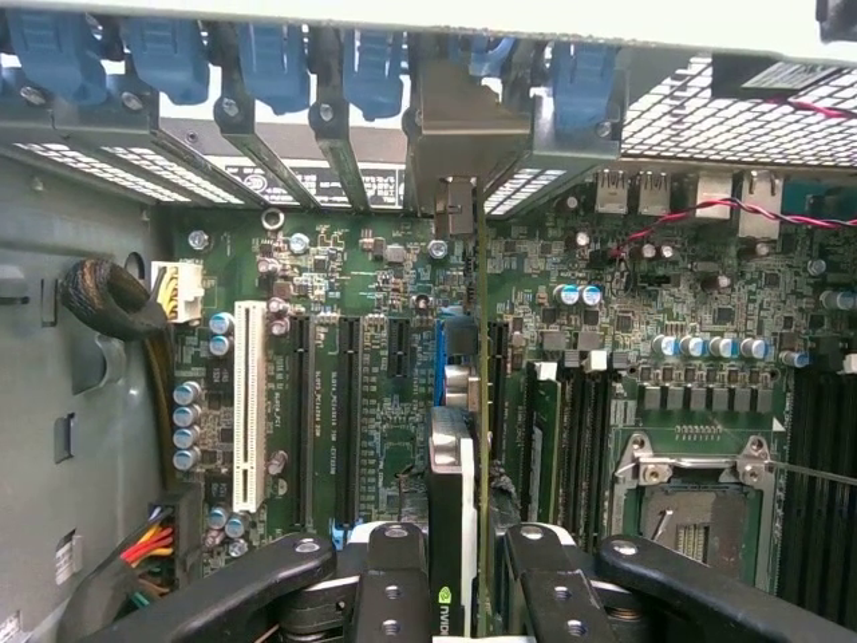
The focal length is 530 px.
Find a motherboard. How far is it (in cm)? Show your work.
Pixel: (647, 354)
Opposite edges: (176, 365), (792, 385)
Apparent size = sqrt((792 - 176)**2 + (385 - 365)**2) = 616 px
Physical size ~ 27.3 cm
Depth = focal length * physical size / apparent size = 530 * 27.3 / 616 = 23.5 cm
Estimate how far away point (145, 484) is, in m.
0.215
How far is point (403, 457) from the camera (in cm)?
23.0
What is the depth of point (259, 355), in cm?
21.6
